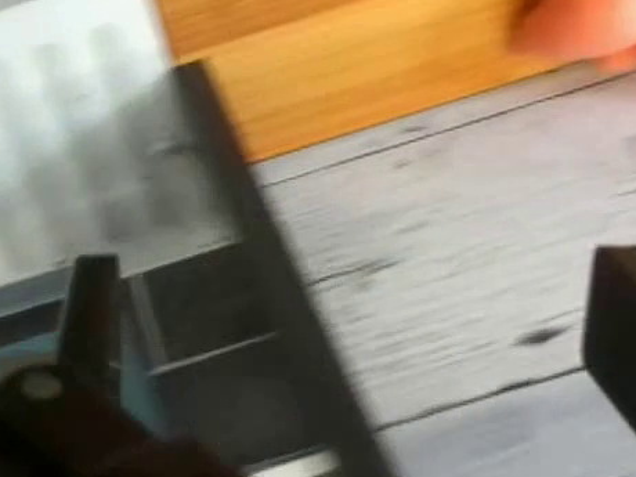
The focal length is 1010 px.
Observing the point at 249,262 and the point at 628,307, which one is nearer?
the point at 628,307

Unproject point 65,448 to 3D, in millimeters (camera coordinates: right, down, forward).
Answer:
(-25, 21, 100)

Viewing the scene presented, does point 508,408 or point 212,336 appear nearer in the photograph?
point 508,408

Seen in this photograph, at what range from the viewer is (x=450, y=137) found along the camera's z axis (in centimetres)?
35.6

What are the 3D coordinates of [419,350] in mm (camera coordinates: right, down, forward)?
(28, 32, 296)

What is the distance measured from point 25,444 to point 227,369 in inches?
8.44

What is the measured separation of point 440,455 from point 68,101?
6.14 inches

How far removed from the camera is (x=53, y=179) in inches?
13.13

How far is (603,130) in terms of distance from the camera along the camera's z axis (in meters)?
0.347

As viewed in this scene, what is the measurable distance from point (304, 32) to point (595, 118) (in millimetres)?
103

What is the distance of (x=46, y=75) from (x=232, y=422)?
122 mm

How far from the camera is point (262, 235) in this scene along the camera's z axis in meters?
0.276

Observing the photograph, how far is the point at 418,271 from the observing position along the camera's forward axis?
12.45 inches

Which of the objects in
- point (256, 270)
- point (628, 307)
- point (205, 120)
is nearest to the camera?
point (628, 307)

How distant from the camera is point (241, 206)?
11.31 inches

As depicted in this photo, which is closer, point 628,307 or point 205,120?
point 628,307

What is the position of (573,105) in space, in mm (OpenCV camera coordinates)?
(86, -46, 357)

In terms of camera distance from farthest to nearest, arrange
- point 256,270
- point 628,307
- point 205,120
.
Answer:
1. point 205,120
2. point 256,270
3. point 628,307

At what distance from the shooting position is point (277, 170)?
1.153ft

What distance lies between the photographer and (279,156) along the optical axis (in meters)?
0.354

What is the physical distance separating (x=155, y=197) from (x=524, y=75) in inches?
5.33

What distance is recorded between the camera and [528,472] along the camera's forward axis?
269 millimetres

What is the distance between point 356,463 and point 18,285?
0.179 meters
